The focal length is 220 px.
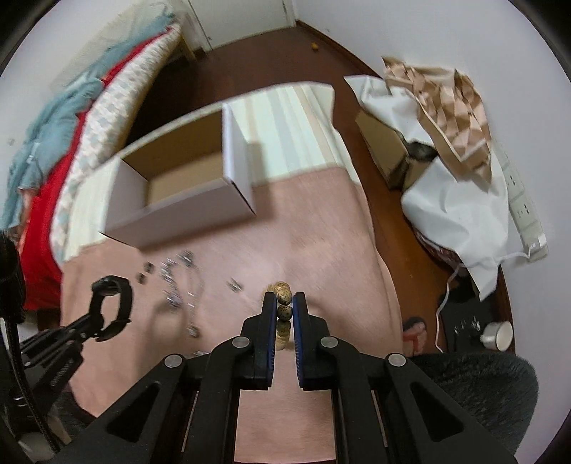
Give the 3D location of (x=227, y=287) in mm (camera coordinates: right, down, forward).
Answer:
(-59, 47, 220)

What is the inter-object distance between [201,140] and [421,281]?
67.1cm

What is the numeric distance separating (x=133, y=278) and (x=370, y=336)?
11.68 inches

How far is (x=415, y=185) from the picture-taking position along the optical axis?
21.40 inches

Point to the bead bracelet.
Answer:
(282,291)

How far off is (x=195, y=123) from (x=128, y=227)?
0.148m

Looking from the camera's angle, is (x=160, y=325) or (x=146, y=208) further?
(x=146, y=208)

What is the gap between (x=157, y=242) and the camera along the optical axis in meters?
0.254

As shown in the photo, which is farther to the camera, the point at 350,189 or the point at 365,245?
the point at 350,189

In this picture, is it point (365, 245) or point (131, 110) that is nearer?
point (365, 245)

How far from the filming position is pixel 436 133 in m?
0.466

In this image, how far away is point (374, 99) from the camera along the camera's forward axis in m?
0.551

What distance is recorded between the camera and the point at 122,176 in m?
0.237

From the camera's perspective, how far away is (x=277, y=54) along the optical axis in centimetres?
115.0

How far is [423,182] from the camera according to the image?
520 millimetres

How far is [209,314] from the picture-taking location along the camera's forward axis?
21.5 cm

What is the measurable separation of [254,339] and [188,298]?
177 mm

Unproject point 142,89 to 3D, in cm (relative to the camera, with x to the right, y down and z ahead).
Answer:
(-60.0, -65.0, 61.3)
